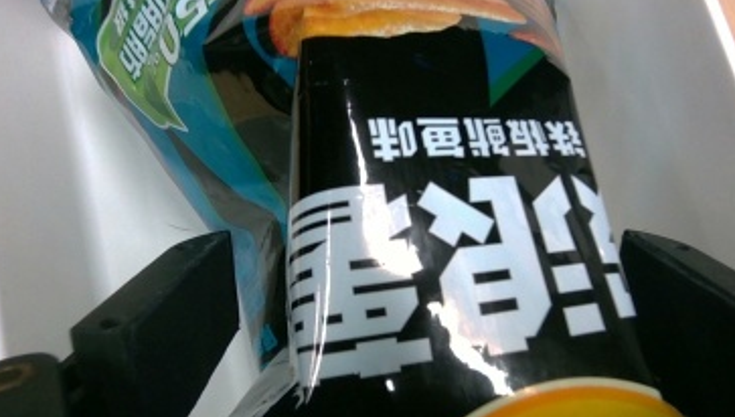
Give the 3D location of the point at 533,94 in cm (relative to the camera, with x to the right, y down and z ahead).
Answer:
(2.5, -1.7, 6.6)

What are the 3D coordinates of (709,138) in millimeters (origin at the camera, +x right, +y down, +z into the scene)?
(99, -20, 123)

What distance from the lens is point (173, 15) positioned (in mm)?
94

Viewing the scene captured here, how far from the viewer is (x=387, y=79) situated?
63 mm

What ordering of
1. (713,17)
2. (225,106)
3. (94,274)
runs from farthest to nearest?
(94,274), (713,17), (225,106)

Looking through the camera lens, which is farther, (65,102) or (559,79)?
(65,102)

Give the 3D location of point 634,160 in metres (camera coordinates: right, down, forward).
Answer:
(0.092, -0.016, 0.148)

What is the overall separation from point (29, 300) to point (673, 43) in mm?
202

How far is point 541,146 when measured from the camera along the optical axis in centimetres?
6.2

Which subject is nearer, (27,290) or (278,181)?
(278,181)

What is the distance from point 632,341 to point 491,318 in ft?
0.056

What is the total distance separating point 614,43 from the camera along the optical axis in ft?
0.481

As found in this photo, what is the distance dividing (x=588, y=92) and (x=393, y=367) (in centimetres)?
15.4

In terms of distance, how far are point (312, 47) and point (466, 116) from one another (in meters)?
0.025

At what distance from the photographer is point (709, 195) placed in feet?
0.413

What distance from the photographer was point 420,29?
0.223 ft

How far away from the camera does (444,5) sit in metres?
0.071

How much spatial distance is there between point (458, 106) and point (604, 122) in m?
0.119

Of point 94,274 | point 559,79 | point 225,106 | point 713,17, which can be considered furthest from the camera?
point 94,274

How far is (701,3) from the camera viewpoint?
0.390 ft

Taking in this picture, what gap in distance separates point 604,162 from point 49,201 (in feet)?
0.620

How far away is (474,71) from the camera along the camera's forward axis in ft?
0.216
